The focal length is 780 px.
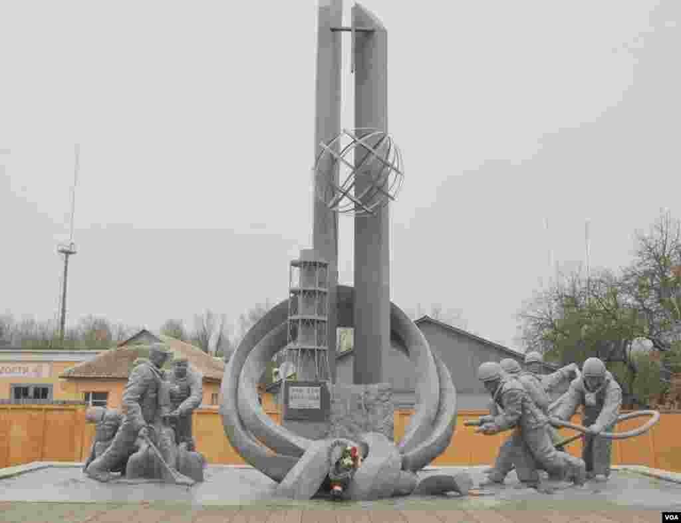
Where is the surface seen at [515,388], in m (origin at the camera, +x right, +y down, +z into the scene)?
(2.42, 1.75, 10.78)

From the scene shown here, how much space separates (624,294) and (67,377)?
25105 millimetres

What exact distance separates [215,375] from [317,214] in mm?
20819

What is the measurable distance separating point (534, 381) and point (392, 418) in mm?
2316

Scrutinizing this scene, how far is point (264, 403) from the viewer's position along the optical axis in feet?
124

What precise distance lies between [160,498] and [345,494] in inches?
90.1

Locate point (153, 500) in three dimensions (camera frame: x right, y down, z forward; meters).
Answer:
(-2.24, 2.86, 9.34)

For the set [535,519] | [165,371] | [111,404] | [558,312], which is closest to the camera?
[535,519]

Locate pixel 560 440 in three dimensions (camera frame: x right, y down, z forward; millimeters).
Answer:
(3561, 2900, 12625)

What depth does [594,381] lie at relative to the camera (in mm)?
12289

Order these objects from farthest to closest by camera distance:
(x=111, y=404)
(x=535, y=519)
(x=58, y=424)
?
(x=111, y=404) > (x=58, y=424) > (x=535, y=519)

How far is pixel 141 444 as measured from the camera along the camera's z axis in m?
11.6

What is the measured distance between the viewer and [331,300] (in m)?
12.9

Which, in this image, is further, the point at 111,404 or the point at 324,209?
the point at 111,404

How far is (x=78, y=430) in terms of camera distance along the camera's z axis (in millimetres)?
17094

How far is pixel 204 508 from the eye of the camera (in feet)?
28.5

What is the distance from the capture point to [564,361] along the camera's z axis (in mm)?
39844

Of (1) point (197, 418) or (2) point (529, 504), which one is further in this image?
(1) point (197, 418)

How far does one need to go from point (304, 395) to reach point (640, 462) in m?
9.32

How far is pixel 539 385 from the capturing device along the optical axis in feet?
39.9

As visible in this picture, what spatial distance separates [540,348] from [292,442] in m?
32.6

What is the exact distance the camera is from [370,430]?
477 inches

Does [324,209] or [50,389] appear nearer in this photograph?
[324,209]
